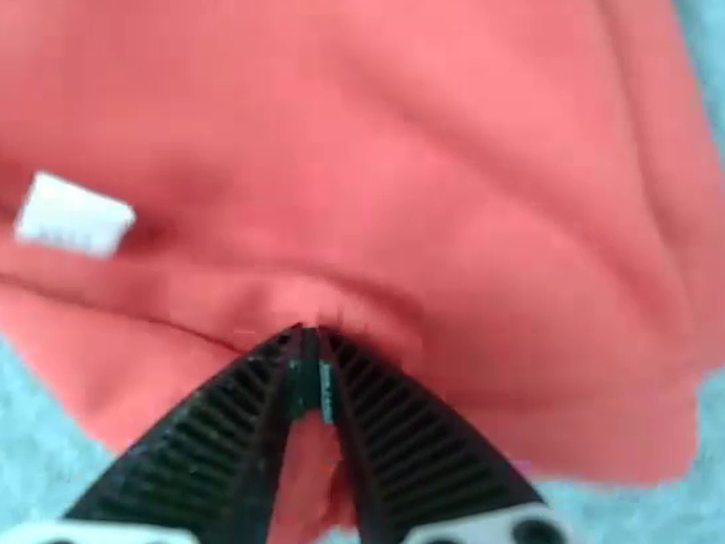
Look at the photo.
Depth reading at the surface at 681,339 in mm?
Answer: 132
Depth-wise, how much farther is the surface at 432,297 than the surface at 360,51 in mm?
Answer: 24
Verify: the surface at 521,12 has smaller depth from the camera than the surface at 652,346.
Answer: yes
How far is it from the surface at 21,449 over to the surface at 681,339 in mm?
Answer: 196
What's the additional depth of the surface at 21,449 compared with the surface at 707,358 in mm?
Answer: 62
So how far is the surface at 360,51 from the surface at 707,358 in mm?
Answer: 100
